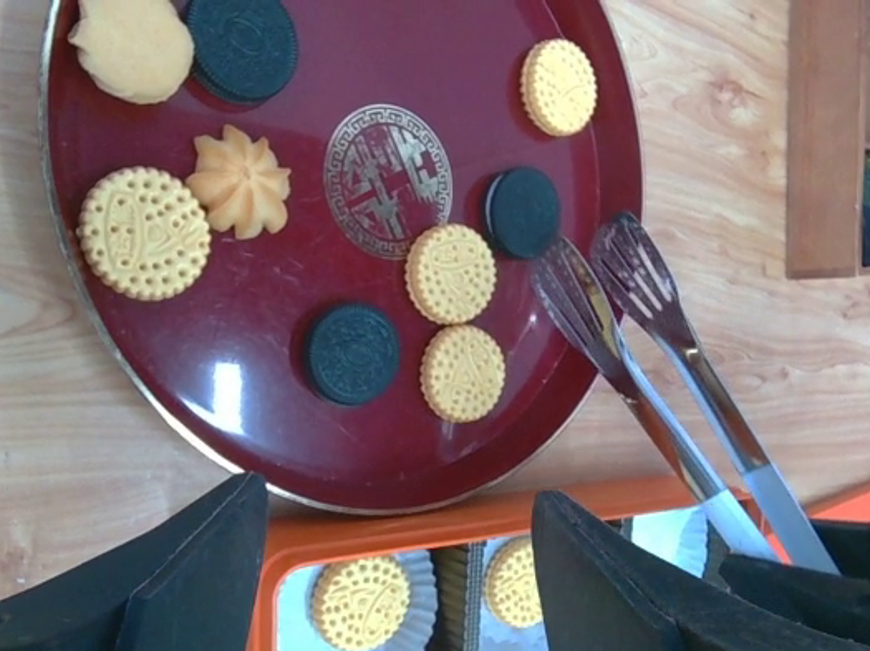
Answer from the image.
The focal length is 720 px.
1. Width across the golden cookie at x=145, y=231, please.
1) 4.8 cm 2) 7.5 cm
1
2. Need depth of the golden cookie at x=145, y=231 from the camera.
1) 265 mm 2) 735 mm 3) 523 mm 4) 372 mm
1
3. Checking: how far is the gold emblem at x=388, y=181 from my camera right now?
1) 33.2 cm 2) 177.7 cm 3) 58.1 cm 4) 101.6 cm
1
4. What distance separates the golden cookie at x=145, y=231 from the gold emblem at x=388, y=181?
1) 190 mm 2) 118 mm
2
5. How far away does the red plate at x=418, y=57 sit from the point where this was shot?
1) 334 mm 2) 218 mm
1
